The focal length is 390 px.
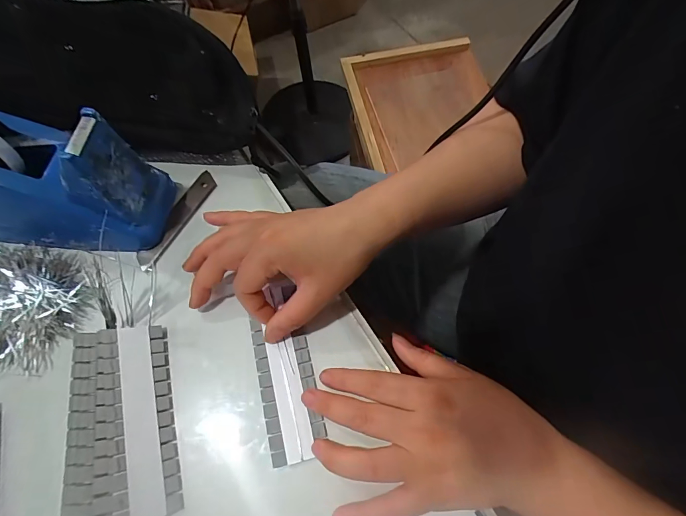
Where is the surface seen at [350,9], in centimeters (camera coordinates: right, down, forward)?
(3.5, -109.4, 172.7)

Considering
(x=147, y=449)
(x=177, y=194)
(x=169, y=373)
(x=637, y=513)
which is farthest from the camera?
(x=177, y=194)

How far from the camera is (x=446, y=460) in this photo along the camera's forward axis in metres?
0.232

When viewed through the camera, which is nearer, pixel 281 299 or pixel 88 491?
pixel 88 491

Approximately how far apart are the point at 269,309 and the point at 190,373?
7.5cm

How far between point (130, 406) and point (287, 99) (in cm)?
129.9

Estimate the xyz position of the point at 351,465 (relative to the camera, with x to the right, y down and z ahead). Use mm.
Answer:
(5, 127, 237)

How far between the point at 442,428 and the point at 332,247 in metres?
0.132

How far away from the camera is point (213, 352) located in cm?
29.5

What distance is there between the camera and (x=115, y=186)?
0.281 meters

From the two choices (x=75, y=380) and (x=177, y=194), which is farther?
(x=177, y=194)

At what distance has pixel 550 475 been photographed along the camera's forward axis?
23.0cm

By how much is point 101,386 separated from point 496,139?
0.352m

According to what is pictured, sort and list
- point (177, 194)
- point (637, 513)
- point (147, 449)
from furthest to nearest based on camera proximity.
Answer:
point (177, 194) > point (147, 449) > point (637, 513)

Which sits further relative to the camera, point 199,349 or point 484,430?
point 199,349

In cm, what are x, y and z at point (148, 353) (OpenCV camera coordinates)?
(-14.3, 7.0, 28.5)

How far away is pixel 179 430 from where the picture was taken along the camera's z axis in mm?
273

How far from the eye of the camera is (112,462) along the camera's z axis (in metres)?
0.247

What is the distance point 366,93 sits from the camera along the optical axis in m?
0.838

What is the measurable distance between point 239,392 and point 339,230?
5.45 inches

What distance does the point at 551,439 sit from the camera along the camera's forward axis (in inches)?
9.46

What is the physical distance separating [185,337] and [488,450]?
0.225 metres

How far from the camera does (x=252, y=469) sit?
0.261m
